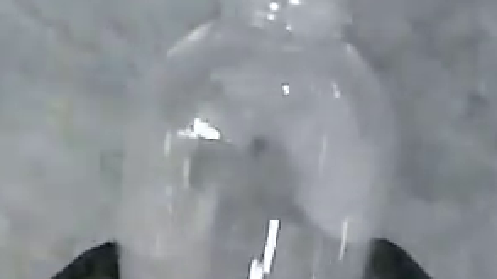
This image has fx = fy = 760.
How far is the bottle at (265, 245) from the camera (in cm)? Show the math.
True size ~ 4.2 cm
Opposite edges: (119, 233), (367, 255)
Size in pixels = sqrt((367 - 119)**2 + (255 - 233)**2) = 249 px
Depth = focal length * true size / size in pixels = 760 * 4.2 / 249 = 12.8 cm
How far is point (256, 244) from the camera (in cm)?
12.8
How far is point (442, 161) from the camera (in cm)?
13.6
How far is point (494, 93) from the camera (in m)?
0.133
